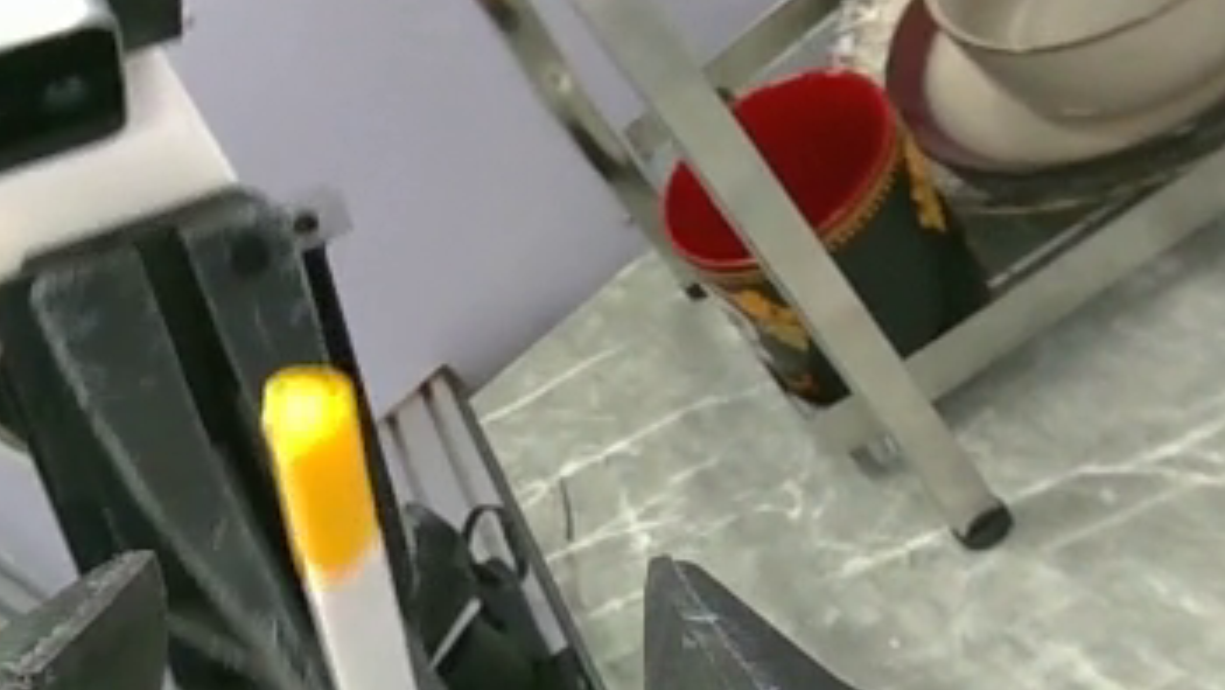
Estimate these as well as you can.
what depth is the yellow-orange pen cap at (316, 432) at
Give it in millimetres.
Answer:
184mm
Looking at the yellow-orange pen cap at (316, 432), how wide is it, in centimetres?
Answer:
1.2cm
